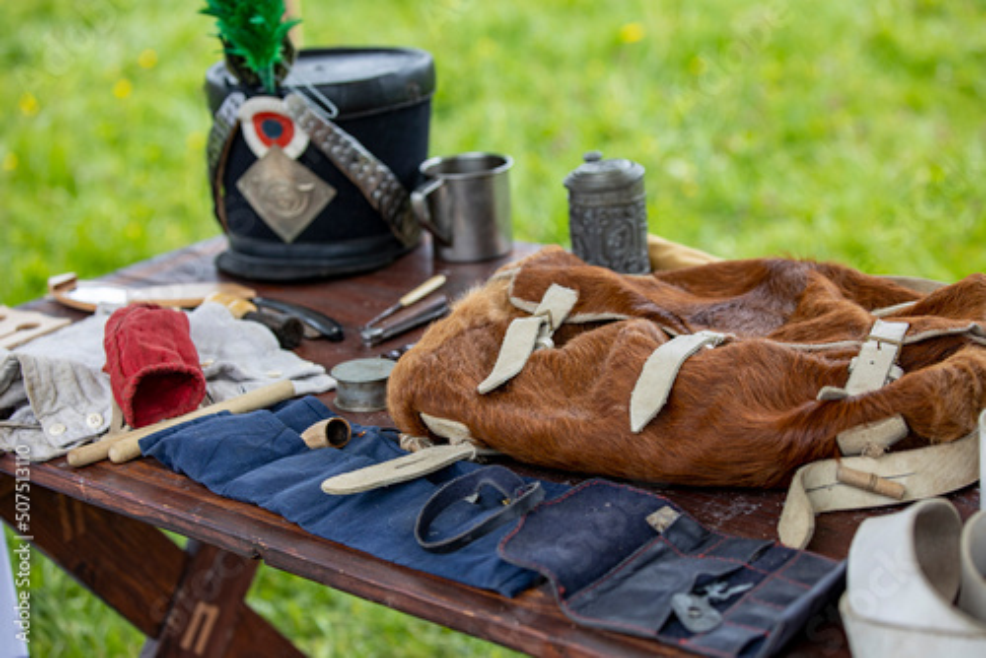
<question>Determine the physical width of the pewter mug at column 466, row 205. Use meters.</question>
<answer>0.10 m.</answer>
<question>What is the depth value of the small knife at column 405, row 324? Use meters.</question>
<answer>1.38 m.</answer>
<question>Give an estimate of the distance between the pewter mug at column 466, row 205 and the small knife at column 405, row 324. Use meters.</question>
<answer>0.18 m.</answer>
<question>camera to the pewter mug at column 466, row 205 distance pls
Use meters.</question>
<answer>1.52 m.</answer>
